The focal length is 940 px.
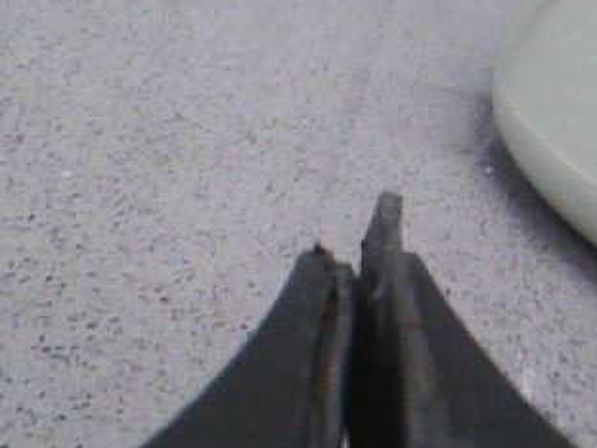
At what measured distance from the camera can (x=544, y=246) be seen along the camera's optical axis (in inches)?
13.86

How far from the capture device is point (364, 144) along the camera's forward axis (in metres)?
0.388

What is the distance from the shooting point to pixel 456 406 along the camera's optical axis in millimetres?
84

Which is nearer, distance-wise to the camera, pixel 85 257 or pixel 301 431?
pixel 301 431

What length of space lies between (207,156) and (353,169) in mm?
58

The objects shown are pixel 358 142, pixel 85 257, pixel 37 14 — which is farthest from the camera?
pixel 37 14

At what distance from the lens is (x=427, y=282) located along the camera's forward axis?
0.377 feet

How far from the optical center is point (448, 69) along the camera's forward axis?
485 mm

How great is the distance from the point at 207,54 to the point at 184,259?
16.1 centimetres

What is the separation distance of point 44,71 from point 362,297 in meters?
0.288

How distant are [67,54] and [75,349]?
18.0cm

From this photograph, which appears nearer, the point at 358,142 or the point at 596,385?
the point at 596,385

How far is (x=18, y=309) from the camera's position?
0.856 ft

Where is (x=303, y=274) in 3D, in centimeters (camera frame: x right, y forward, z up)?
(0.1, 11.9, -0.6)

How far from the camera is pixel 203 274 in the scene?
0.953 feet

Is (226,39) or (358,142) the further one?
(226,39)

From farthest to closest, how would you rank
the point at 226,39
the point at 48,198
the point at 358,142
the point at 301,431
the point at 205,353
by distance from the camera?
the point at 226,39, the point at 358,142, the point at 48,198, the point at 205,353, the point at 301,431

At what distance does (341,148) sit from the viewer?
14.98 inches

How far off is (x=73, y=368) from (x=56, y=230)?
5.9 centimetres

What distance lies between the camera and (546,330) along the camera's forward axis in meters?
0.306

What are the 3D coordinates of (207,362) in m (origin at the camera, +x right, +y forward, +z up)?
(-0.024, 0.259, -0.036)

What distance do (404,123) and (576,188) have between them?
0.350 feet

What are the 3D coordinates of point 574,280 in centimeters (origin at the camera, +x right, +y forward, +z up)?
(9.9, 33.6, -2.0)
